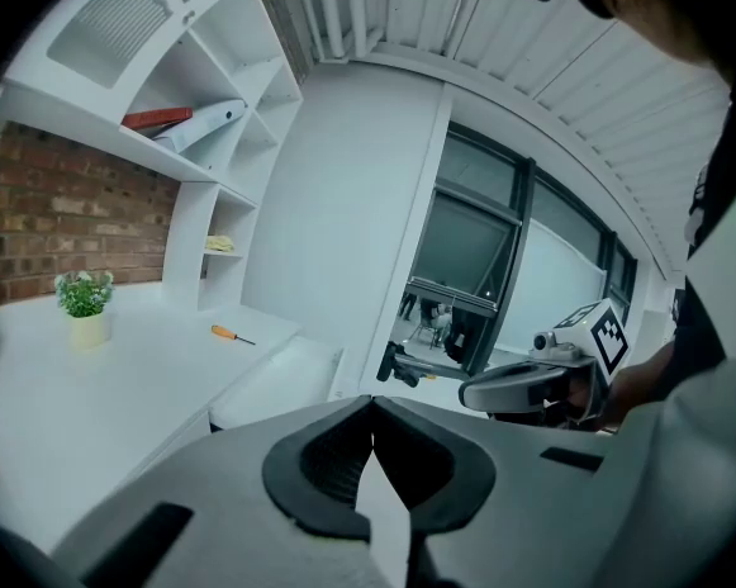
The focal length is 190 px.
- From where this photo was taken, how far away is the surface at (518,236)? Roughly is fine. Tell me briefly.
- It's roughly 136 cm from the lens.
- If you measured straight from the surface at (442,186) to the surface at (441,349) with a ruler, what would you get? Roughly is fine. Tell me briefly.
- Looks like 137 cm.
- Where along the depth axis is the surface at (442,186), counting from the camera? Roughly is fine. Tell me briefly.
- Estimated at 132 cm.
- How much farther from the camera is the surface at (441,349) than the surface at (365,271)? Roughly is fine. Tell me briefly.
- Something like 49 cm.
